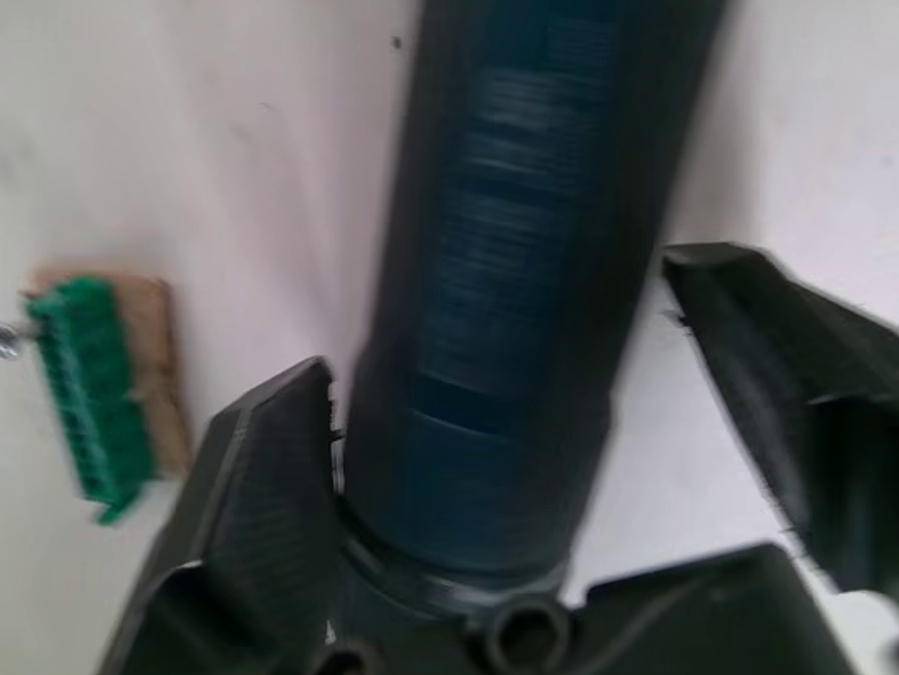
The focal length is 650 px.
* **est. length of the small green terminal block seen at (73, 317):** 2 inches.
